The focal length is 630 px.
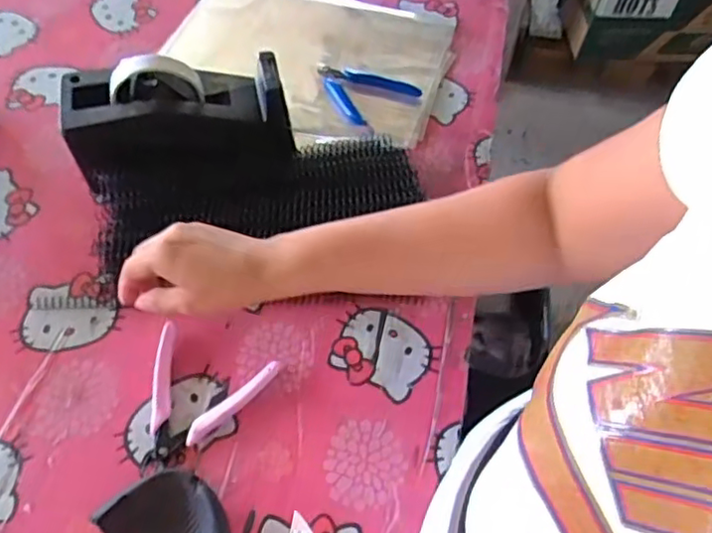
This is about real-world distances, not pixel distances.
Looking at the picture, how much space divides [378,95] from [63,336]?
40.4 centimetres

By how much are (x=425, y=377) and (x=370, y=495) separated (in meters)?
0.106

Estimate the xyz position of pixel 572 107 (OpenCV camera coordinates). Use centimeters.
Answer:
(65.1, -47.7, 190.9)

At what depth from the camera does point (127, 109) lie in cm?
55.0

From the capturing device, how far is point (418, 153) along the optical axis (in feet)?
2.141

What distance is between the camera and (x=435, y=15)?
30.71 inches

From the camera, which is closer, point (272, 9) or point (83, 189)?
point (83, 189)

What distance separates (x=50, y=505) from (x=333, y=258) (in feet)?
0.900

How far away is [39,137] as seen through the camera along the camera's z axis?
65.2cm

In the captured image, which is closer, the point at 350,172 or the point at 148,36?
the point at 350,172

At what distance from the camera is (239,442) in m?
0.483

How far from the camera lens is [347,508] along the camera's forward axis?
46.2 centimetres

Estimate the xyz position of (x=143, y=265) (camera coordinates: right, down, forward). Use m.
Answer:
(-0.153, -0.001, 0.451)

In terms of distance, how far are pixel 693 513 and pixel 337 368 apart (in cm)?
33.6

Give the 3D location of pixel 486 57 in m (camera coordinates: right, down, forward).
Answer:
(0.151, -0.244, 0.739)

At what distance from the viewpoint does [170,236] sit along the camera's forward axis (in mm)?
440

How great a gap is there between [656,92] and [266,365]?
1.842 m

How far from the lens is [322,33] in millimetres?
737

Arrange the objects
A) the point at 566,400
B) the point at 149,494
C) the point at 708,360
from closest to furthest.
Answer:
the point at 708,360, the point at 566,400, the point at 149,494

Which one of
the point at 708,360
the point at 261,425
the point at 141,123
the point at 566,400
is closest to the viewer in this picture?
the point at 708,360

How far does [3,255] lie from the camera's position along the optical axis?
57.1 cm

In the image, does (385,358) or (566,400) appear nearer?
(566,400)

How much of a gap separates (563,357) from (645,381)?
0.145 feet
